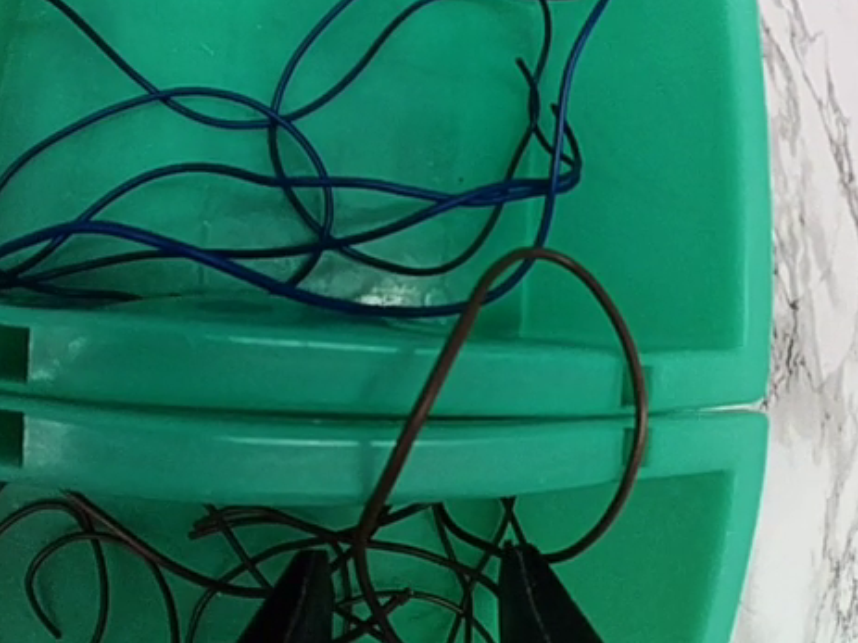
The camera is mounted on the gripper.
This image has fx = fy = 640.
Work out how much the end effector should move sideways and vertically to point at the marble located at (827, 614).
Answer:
right: 205 millimetres, then down: 176 millimetres
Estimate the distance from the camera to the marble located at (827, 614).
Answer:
about 235 millimetres
